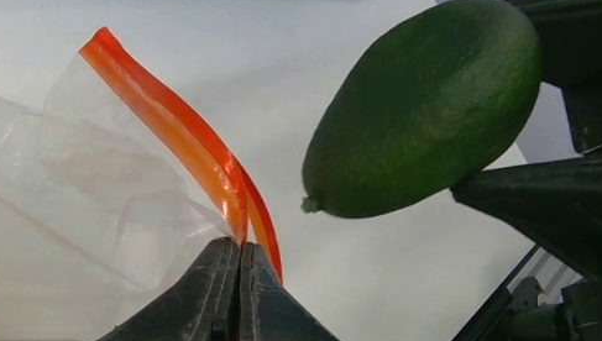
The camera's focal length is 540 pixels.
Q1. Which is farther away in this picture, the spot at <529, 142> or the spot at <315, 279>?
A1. the spot at <529, 142>

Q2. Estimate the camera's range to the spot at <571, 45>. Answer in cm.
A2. 23.0 cm

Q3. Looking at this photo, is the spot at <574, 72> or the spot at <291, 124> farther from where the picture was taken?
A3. the spot at <291, 124>

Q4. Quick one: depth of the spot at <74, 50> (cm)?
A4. 38.7 cm

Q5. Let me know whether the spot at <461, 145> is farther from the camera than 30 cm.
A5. no

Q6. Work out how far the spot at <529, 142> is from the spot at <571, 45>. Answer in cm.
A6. 59.6 cm

